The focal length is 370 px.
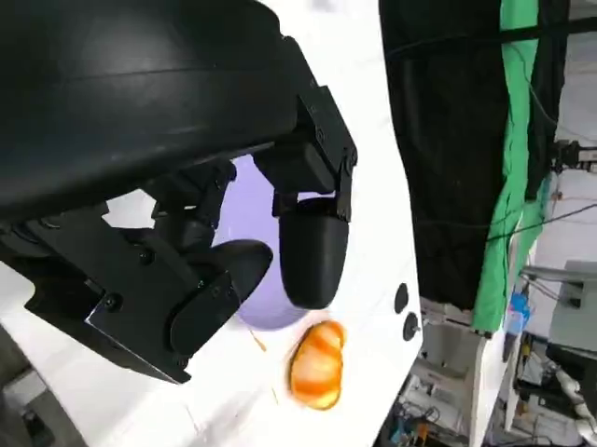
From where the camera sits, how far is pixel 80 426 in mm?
237

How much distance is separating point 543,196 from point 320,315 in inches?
49.17

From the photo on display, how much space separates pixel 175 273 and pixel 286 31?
1.120ft

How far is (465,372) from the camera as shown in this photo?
3.842 feet

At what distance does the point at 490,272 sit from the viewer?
920 mm

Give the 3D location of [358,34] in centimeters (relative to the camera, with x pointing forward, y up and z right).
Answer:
(47.5, 24.9, 7.2)

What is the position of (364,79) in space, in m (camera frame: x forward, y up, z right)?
(0.496, 0.198, 0.082)

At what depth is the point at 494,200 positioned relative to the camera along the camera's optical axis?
88.7 centimetres

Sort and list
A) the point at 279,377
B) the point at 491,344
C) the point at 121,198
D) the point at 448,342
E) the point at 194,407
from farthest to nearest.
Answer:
1. the point at 448,342
2. the point at 491,344
3. the point at 279,377
4. the point at 194,407
5. the point at 121,198

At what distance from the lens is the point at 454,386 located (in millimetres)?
1189

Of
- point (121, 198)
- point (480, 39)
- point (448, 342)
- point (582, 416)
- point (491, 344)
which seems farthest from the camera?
point (448, 342)

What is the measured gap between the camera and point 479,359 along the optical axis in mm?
1005

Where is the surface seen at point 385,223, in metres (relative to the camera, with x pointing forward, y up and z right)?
(0.587, 0.003, 0.131)

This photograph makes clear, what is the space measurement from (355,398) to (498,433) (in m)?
2.235

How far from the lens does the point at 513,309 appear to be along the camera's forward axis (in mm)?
1236

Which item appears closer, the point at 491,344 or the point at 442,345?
the point at 491,344

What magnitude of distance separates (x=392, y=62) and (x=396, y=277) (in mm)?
619

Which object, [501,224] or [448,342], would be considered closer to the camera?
[501,224]

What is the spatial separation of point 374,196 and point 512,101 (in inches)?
20.46

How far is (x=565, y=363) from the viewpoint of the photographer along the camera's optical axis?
183.4 cm

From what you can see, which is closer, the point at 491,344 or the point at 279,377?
the point at 279,377

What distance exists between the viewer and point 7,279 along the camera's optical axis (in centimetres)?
20.0

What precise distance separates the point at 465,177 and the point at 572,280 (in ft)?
2.509
